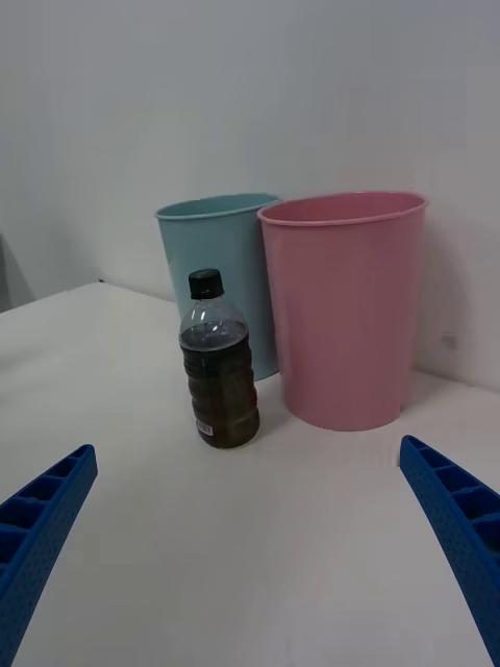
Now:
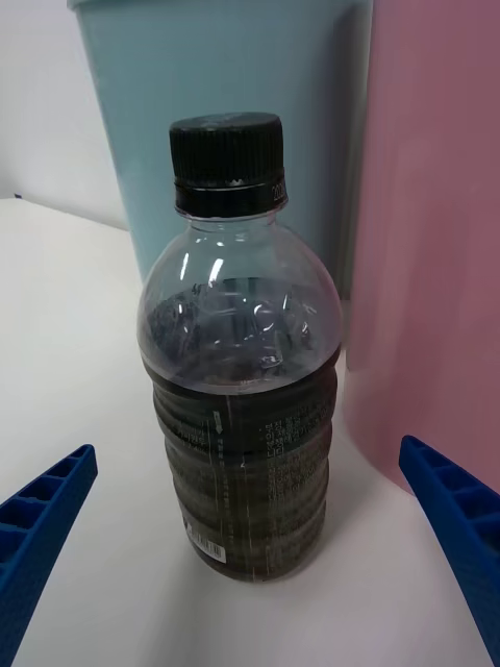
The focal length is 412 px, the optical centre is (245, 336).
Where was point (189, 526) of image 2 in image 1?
[198, 422]
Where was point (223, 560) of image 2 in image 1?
[211, 434]
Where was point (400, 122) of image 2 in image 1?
[269, 264]
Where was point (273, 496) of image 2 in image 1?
[225, 396]
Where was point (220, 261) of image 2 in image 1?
[204, 312]
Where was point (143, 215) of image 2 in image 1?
[183, 296]
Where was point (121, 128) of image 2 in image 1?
[174, 261]
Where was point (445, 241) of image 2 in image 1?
[285, 304]
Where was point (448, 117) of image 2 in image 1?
[276, 265]
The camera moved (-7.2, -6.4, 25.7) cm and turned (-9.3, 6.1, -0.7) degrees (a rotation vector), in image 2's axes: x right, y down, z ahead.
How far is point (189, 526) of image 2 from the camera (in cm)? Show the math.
Same point in image 1: (198, 422)
Lens distortion: small
With the camera's turn undone = (198, 422) rotated by (9.3, -6.1, 0.7) degrees = (154, 354)
Shift in y = 354 - 526 = -172 px
Pixels from centre = 354 - 336 = 18 px
Depth = (focal length * move down - pixels from centre * move ahead) / shift = (412 * (-6.4) - 18 * 25.7) / (-172) = (-2636.8 - 462.6) / (-172) = -3099.4 / (-172) = 18.0 cm
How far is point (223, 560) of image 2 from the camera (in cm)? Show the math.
Same point in image 1: (211, 434)
Lens distortion: small
With the camera's turn undone = (211, 434) rotated by (9.3, -6.1, 0.7) degrees = (167, 366)
Shift in y = 366 - 560 = -194 px
Pixels from centre = 366 - 336 = 30 px
Depth = (focal length * move down - pixels from centre * move ahead) / shift = (412 * (-6.4) - 30 * 25.7) / (-194) = (-2636.8 - 771) / (-194) = -3407.8 / (-194) = 17.6 cm
